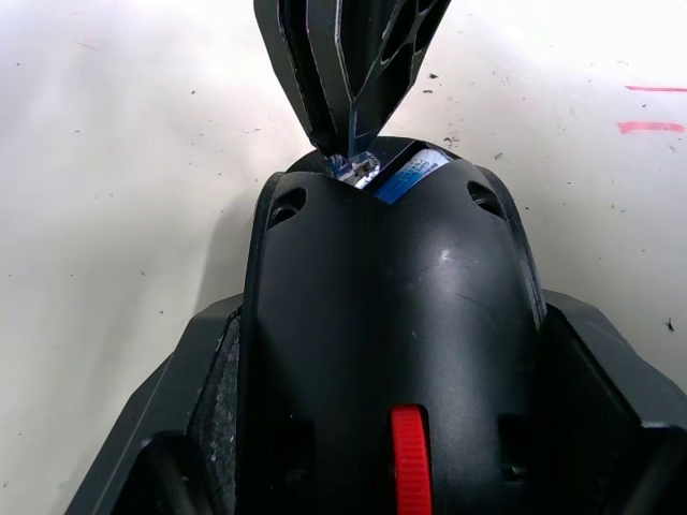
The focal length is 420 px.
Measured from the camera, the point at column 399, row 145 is 9.5 centimeters away.
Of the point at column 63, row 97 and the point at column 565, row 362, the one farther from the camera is the point at column 63, row 97.
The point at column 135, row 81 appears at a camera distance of 15.4 centimeters.
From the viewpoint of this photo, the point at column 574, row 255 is 11.2 centimeters away.
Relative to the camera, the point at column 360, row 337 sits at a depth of 7.4 centimeters.
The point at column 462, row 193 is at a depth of 9.0 centimeters.
